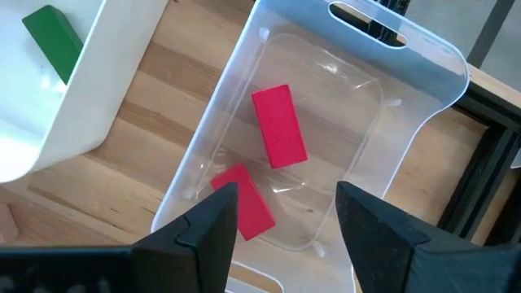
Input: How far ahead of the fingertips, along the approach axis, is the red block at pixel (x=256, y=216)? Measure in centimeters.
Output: 9.3
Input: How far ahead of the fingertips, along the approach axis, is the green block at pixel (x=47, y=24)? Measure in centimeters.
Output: 12.2
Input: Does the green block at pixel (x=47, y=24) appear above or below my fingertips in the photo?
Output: above
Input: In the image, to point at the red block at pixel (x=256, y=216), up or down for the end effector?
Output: down
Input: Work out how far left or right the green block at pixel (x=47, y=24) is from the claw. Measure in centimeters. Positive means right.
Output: -17.6
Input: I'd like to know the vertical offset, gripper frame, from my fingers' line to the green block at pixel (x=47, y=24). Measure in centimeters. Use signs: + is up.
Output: 7.3
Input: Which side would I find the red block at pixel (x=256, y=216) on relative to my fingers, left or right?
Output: left
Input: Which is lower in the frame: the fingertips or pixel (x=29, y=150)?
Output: the fingertips
